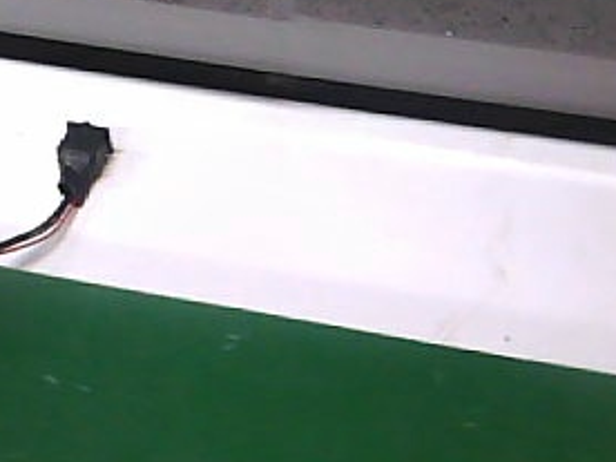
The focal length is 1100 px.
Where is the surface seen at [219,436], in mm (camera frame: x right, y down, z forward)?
(-27, 62, 330)

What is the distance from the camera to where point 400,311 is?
44.8cm

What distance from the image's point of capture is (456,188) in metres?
0.491

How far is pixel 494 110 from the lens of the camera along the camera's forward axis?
1.743 feet

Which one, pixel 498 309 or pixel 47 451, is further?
pixel 498 309

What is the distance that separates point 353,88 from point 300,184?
2.57 inches

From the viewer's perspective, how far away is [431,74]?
510 millimetres

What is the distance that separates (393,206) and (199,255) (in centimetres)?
8.8

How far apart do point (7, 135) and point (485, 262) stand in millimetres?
226

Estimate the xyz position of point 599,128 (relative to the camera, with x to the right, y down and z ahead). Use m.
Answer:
(0.131, -0.046, 0.516)

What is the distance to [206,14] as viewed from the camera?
50.4 cm

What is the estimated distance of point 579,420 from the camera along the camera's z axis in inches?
13.25

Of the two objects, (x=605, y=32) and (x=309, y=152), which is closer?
(x=605, y=32)

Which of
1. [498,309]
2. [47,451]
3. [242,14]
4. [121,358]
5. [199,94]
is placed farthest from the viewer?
[199,94]

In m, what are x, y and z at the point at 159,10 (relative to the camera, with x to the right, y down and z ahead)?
(-0.069, -0.101, 0.510)

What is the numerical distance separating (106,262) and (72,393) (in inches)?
5.11

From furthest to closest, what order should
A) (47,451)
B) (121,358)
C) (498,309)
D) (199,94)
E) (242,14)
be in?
(199,94) → (242,14) → (498,309) → (121,358) → (47,451)

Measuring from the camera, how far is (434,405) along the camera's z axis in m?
0.339

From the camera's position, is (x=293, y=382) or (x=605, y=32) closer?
(x=293, y=382)

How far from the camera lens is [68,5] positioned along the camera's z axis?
0.520 m

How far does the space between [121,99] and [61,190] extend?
0.068 meters

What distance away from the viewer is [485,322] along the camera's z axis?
445mm

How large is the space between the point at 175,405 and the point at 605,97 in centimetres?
26.1
